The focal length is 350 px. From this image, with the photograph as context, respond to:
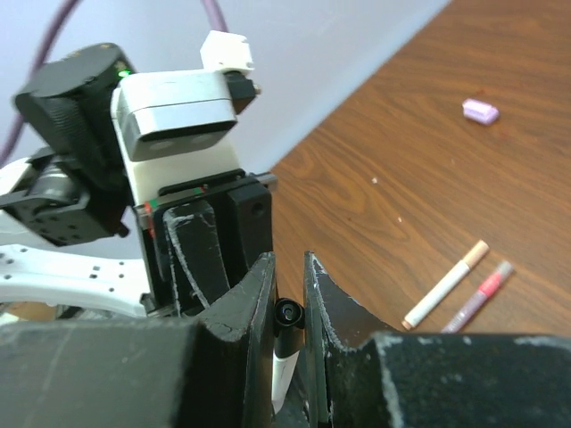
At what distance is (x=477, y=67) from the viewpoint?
1.725ft

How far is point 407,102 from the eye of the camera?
574mm

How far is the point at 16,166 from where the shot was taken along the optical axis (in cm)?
28.2

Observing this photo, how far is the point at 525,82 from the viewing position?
462 millimetres

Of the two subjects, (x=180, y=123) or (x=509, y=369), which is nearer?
(x=509, y=369)

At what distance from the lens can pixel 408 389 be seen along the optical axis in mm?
31

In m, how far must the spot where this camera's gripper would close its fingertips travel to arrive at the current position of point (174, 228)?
0.056

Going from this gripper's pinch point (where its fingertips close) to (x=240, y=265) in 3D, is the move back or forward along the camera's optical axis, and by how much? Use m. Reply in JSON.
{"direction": "forward", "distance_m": 0.043}

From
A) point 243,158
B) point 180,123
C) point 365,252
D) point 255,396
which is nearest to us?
point 255,396

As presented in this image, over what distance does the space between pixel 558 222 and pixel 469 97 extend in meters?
0.238

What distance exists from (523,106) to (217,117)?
0.457 metres

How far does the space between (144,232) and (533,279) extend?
0.344 m

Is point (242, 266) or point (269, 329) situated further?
point (242, 266)

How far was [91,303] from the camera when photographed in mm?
397

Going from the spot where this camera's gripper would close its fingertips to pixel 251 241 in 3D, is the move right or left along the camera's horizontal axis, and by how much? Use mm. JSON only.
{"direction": "left", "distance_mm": 21}

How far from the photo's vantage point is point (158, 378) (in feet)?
0.104

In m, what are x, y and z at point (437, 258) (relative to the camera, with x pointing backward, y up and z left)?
(-0.397, -0.044, -0.165)

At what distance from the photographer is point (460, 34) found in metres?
0.594

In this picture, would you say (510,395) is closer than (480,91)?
Yes

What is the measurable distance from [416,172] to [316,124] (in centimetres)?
27.8

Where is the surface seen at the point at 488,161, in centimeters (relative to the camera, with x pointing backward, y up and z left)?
(-42.8, 7.1, -24.1)

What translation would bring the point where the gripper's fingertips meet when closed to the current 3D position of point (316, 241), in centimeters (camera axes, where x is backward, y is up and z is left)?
(-36.9, -1.4, -3.6)

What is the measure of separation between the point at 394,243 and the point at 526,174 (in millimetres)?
166

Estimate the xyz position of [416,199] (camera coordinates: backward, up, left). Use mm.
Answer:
(-458, 27, -161)

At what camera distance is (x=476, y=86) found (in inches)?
19.92

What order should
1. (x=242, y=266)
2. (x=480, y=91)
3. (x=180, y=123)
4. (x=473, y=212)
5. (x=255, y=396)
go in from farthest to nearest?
(x=480, y=91)
(x=473, y=212)
(x=242, y=266)
(x=180, y=123)
(x=255, y=396)

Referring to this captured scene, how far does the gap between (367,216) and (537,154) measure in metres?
0.211
